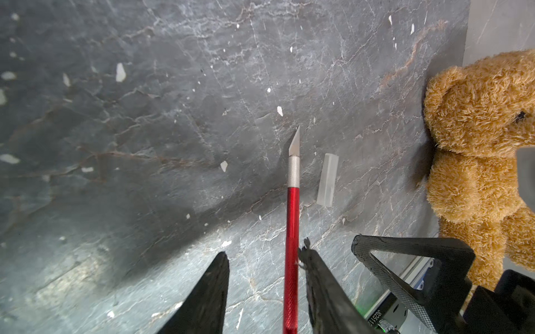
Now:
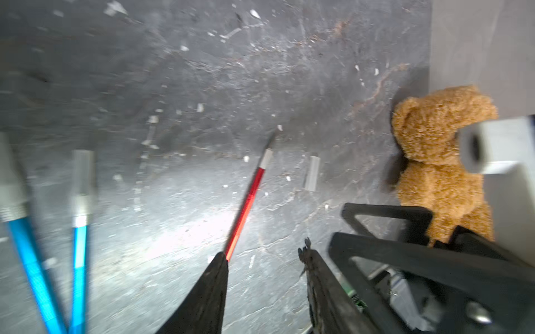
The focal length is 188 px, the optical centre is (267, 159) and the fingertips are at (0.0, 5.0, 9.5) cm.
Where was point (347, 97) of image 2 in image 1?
[375, 64]
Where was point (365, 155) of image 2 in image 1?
[391, 147]
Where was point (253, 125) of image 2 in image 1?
[234, 108]
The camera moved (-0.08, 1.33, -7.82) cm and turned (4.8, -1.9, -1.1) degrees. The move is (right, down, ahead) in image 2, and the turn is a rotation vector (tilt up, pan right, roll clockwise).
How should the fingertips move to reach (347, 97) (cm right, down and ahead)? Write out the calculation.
In image 1: (375, 64)
Lens distortion: small
Without the rotation = (375, 64) rotated by (-4.8, 1.9, 1.1) degrees = (381, 83)
Parallax in x = 381 - 347 = 34 px
Pixels from centre = 381 - 267 = 114 px
Depth = (focal length * move right - pixels from centre * move ahead) / parallax = (188 * (-0.08) - 114 * (-7.82)) / 34 = (-15.04 - (-891.48)) / 34 = 876.44 / 34 = 25.8 cm
Right of the camera ~ 11.0 cm
Down from the camera ~ -8.1 cm
Offset = (right, down, depth) - fingertips = (11.0, -8.1, 25.8) - (0.0, 5.0, 9.5) = (11.0, -13.1, 16.3) cm
Between the fingers? no
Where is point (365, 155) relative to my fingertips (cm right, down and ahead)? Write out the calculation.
In image 1: (391, 147)
Lens distortion: small
Without the rotation = (391, 147) rotated by (-4.8, 1.9, 1.1) degrees = (400, 165)
Parallax in x = 400 - 365 = 35 px
Pixels from centre = 400 - 267 = 133 px
Depth = (focal length * move right - pixels from centre * move ahead) / parallax = (188 * (-0.08) - 133 * (-7.82)) / 35 = (-15.04 - (-1040.06)) / 35 = 1025.02 / 35 = 29.3 cm
Right of the camera = (x - centre x) * depth / focal length = (365 - 267) * 29.3 / 188 = 15.3 cm
Down from the camera = (y - centre y) * depth / focal length = (155 - 159) * 29.3 / 188 = -0.6 cm
Offset = (right, down, depth) - fingertips = (15.3, -0.6, 29.3) - (0.0, 5.0, 9.5) = (15.3, -5.6, 19.8) cm
Between the fingers? no
